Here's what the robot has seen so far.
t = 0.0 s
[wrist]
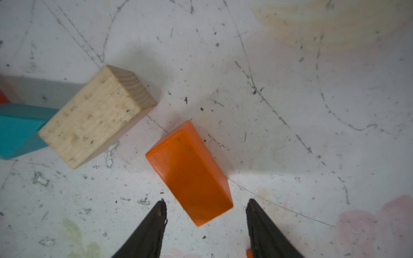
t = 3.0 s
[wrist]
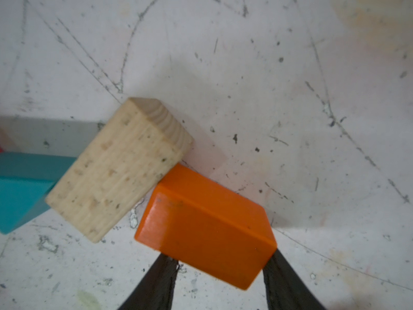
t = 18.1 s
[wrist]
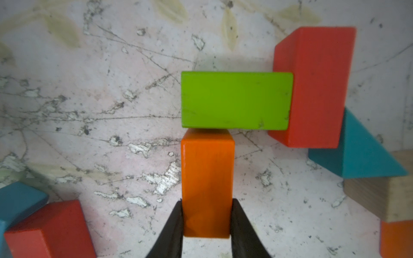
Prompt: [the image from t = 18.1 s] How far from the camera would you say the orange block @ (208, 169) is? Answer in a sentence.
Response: The camera is 3.2 in from the orange block @ (208, 169).

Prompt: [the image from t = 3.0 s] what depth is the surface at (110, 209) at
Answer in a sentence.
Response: That's 3.1 in.

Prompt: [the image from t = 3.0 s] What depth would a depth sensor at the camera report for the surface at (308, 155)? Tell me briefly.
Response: Close to 3.7 in.

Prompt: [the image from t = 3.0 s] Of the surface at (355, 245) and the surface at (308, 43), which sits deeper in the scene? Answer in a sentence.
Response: The surface at (355, 245) is farther.

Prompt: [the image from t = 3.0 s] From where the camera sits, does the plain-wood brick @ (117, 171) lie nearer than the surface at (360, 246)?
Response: Yes

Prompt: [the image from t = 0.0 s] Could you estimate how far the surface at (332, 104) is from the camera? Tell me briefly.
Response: 4.4 in, roughly.

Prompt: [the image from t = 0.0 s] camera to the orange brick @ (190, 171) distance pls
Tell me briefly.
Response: 3.6 in or so.

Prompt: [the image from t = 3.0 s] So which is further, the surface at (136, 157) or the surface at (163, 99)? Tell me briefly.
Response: The surface at (163, 99), I'd say.

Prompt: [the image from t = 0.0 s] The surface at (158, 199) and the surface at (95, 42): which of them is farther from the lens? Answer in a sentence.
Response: My answer is the surface at (158, 199).

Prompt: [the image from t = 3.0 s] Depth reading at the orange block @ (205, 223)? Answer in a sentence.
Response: Its depth is about 3.0 in.

